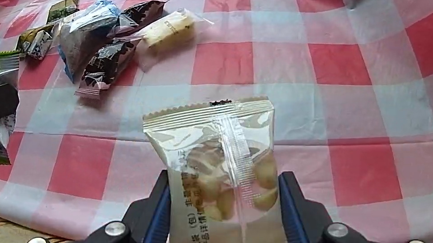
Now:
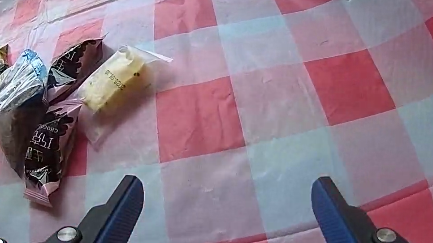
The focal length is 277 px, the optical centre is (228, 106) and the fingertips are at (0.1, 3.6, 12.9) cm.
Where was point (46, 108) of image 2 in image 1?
[110, 39]
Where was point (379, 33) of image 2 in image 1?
[370, 34]
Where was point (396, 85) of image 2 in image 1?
[376, 71]
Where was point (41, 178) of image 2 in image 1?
[96, 79]
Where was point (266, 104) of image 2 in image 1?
[275, 62]
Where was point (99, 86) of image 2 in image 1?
[158, 30]
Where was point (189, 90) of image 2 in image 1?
[221, 45]
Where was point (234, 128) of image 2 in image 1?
[248, 73]
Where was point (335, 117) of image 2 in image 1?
[323, 79]
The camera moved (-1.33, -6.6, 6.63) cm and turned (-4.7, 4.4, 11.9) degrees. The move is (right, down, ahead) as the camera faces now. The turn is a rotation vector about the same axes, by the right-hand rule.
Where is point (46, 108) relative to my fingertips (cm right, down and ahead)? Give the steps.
Same point in image 1: (110, 39)
Lens distortion: too large to triangulate
Depth: about 18.8 cm
Right of the camera: about -14.7 cm
Down from the camera: about 0.1 cm
From the fingertips = (right, down, depth) - fingertips = (-14.7, 0.1, 18.8) - (0.1, 3.6, 12.9) = (-14.8, -3.5, 5.9) cm
Between the fingers? no
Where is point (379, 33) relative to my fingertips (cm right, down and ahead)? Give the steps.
Same point in image 1: (370, 34)
Lens distortion: large, but it has little effect on this depth
Corrected for the turn = (370, 34) rotated by (4.7, -4.4, -11.9) degrees = (328, -14)
Disparity in x = 328 - 379 = -51 px
Pixels from centre = 328 - 228 = 100 px
Depth = (focal length * move right - pixels from centre * move ahead) / disparity = (277 * (-1.33) - 100 * 6.63) / (-51) = (-368.41 - 663) / (-51) = -1031.41 / (-51) = 20.2 cm
Right of the camera: about 12.8 cm
Down from the camera: about -6.2 cm
From the fingertips = (right, down, depth) - fingertips = (12.8, -6.2, 20.2) - (0.1, 3.6, 12.9) = (12.7, -9.8, 7.3) cm
Between the fingers? no
